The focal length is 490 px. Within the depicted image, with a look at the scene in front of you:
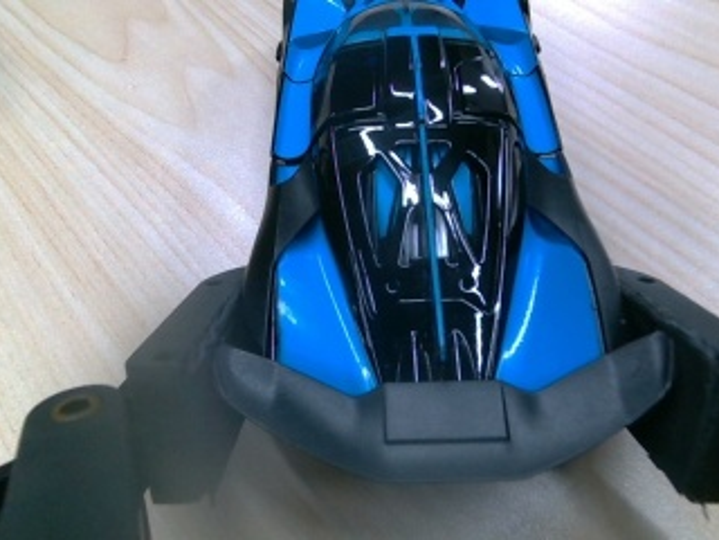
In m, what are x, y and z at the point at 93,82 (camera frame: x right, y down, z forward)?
(-0.084, -0.059, 0.156)

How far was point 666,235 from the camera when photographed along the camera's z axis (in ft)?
0.385

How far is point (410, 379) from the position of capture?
0.067 m

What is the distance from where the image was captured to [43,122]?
14.8cm

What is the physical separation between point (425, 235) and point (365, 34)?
0.192 ft

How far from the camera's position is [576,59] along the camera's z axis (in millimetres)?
151

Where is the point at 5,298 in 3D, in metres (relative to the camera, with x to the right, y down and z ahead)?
(-0.084, 0.007, 0.118)

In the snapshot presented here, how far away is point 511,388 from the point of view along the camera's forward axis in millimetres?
61

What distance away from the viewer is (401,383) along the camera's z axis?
0.204ft

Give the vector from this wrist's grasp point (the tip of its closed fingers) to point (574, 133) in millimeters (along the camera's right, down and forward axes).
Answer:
(47, -45, 24)

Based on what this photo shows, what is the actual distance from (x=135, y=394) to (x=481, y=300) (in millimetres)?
49

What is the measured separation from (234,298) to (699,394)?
69 mm

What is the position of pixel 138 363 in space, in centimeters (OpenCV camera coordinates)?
(-2.9, 1.2, 6.5)

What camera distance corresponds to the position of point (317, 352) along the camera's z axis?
69mm

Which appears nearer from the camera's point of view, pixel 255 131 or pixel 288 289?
pixel 288 289

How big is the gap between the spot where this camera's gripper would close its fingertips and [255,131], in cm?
7.0

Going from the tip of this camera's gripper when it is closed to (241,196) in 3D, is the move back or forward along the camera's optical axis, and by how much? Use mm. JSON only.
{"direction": "forward", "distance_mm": 18}

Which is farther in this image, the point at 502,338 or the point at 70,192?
the point at 70,192

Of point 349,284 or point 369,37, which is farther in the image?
point 369,37

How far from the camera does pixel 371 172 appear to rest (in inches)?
3.14

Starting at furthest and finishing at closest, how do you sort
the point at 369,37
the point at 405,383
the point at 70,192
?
1. the point at 70,192
2. the point at 369,37
3. the point at 405,383

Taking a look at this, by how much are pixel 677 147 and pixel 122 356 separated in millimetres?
152

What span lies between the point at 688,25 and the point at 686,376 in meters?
0.149

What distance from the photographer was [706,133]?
13.3 centimetres

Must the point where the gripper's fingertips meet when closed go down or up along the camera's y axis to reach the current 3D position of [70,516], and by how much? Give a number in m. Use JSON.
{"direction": "down", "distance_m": 0.017}

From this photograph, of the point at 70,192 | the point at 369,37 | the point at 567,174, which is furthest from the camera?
the point at 70,192

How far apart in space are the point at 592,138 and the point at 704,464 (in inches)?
3.83
